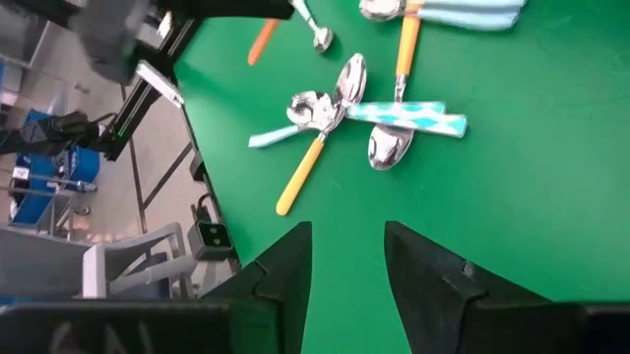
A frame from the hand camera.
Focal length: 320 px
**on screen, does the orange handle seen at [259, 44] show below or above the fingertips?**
In the shot, the orange handle seen at [259, 44] is above the fingertips.

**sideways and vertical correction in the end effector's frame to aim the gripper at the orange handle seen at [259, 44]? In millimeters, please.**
Move the gripper 98mm to the left and 79mm up.

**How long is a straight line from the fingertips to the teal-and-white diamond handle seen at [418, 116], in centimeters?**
Roughly 19.9cm.

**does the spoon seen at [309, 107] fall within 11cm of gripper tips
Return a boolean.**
false

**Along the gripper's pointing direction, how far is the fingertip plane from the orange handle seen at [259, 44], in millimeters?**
416mm or so.

